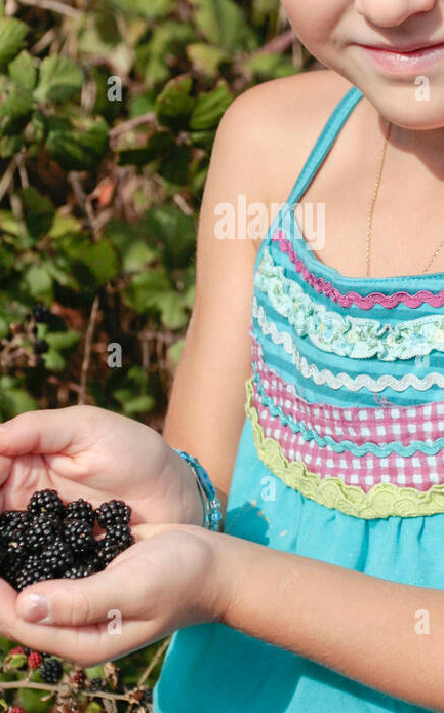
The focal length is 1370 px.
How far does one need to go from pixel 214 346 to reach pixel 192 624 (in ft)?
1.61

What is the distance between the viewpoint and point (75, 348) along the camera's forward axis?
2.65 metres

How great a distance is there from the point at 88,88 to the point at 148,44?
0.17m

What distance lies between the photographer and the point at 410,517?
1.42m

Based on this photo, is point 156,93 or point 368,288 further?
point 156,93

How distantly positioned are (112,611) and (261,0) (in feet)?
7.33

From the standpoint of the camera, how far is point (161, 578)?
1206 millimetres

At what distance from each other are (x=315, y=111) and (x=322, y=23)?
1.24ft

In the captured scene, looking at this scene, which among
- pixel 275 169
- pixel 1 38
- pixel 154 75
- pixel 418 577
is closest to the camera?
pixel 418 577

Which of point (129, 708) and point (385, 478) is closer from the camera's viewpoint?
point (385, 478)

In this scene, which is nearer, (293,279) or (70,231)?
(293,279)

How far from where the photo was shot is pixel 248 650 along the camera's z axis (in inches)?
59.9

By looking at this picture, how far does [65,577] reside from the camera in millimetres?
1319

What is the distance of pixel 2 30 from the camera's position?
223 centimetres

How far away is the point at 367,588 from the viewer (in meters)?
1.28

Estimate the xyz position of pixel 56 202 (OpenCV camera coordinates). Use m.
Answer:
(-0.36, -0.34, 3.01)

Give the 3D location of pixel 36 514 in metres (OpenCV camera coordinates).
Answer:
(-0.18, 0.16, 1.39)

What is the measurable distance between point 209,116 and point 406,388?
1.01m

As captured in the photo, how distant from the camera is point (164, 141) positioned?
92.1 inches

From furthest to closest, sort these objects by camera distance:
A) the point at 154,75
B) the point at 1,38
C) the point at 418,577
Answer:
the point at 154,75 > the point at 1,38 > the point at 418,577

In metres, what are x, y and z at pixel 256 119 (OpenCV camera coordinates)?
(0.04, -0.30, 1.71)

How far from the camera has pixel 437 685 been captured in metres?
1.26

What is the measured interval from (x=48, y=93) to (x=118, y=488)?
106 cm
